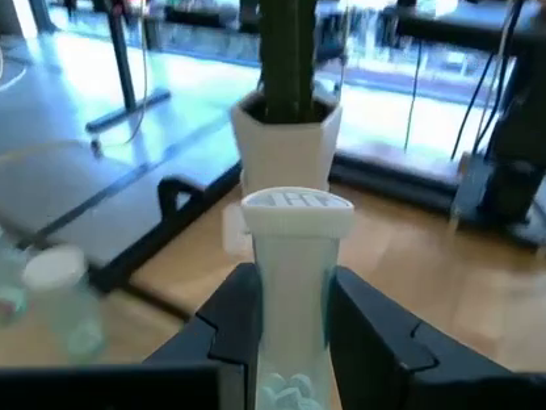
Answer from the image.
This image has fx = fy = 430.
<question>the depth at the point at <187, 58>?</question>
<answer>Around 3.98 m</answer>
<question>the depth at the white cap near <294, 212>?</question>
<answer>Around 0.09 m</answer>
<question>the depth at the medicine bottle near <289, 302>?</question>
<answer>Around 0.09 m</answer>
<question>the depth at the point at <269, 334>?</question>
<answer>Around 0.10 m</answer>
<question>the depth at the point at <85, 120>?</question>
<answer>Around 2.90 m</answer>
